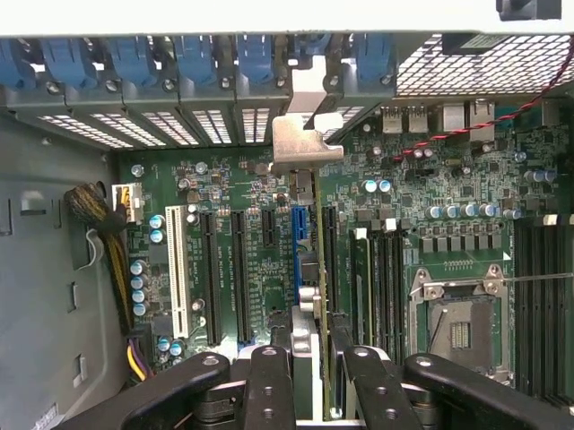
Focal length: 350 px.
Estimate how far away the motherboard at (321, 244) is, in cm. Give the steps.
Actual span ≈ 27.6 cm
Endpoints: (127, 237), (514, 252)
Apparent span = √((514 - 127)² + (252 - 237)²) = 387 px
Depth = focal length · actual span / apparent span = 350 · 27.6 / 387 = 25.0 cm
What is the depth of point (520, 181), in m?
0.26
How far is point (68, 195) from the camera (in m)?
0.17
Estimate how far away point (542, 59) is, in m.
0.16
